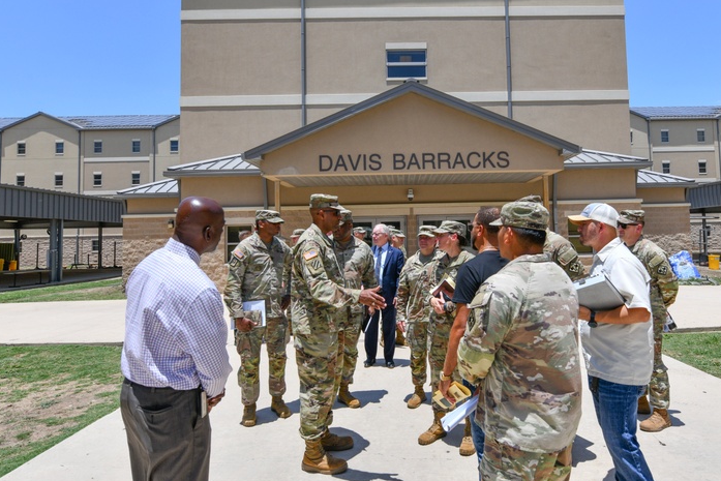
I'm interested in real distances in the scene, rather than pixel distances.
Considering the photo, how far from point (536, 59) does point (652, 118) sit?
103 feet

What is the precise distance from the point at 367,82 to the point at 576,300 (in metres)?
21.0

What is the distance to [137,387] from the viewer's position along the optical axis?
265cm

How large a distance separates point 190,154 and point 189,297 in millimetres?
21135

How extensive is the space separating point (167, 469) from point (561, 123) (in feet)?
72.7

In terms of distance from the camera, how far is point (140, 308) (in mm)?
2610

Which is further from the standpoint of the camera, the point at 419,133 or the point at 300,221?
the point at 300,221

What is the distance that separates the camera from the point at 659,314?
4.69 meters

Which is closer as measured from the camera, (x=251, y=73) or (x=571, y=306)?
(x=571, y=306)

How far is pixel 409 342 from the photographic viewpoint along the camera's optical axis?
6.16m

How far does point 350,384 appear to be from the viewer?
6673 mm

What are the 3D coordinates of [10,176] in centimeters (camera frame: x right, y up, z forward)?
(-3098, 587, 4862)

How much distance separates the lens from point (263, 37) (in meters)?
22.6

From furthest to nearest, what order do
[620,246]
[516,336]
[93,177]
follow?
[93,177]
[620,246]
[516,336]

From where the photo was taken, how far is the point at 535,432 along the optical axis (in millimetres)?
2398

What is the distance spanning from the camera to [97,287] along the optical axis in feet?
75.7

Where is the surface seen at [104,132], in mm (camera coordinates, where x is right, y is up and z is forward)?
(-23030, 9891, 48437)

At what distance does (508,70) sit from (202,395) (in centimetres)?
2212

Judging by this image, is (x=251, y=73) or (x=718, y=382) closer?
(x=718, y=382)

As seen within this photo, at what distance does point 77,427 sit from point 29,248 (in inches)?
1936

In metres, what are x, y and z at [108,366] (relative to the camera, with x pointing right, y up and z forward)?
(-3.87, -1.93, 8.46)

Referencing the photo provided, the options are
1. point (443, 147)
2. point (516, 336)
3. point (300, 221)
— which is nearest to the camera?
point (516, 336)

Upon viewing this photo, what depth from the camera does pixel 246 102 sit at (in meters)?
22.4
